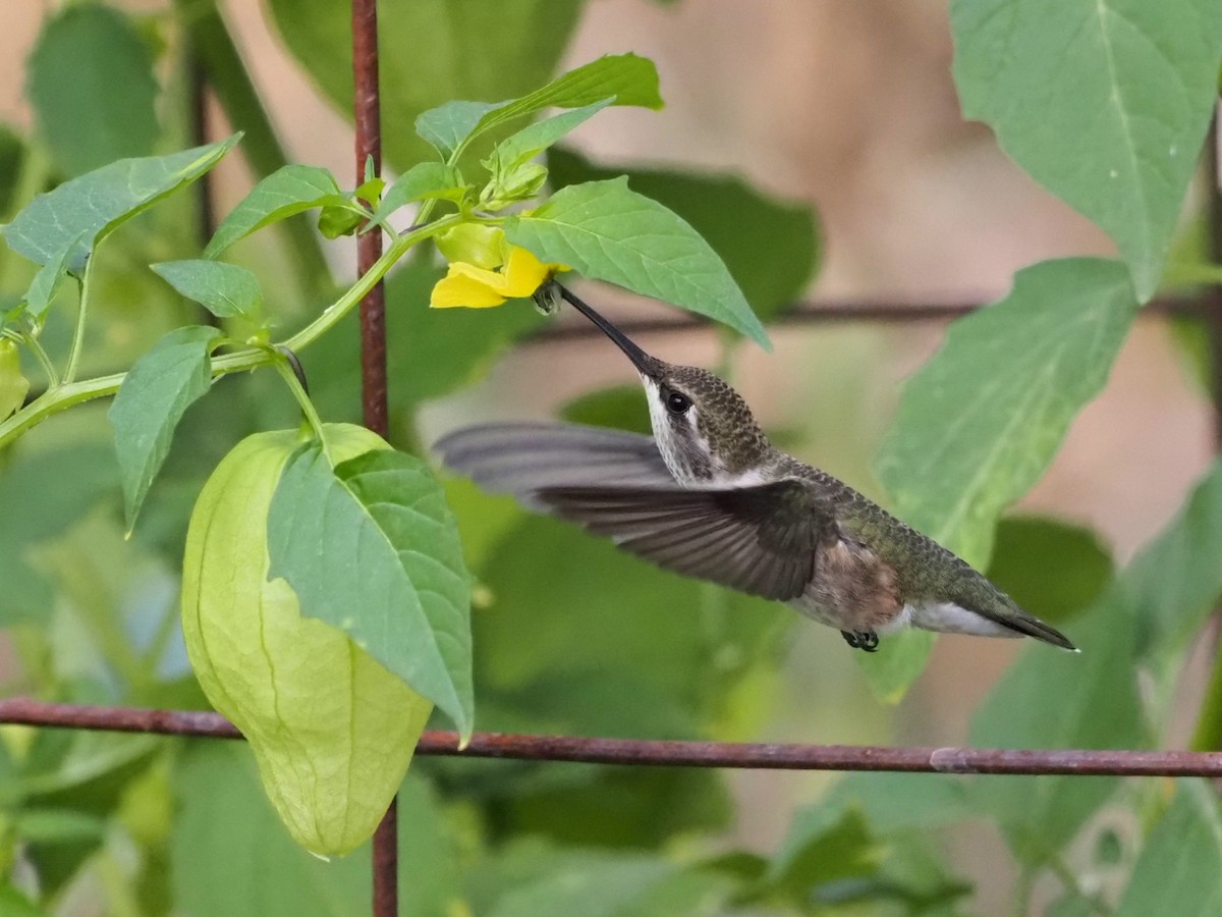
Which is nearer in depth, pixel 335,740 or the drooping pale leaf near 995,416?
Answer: pixel 335,740
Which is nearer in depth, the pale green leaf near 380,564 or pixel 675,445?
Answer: the pale green leaf near 380,564
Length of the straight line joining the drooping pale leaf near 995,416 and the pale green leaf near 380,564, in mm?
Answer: approx. 149 millimetres
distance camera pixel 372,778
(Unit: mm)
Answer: approx. 326 millimetres
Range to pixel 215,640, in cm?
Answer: approx. 32 centimetres
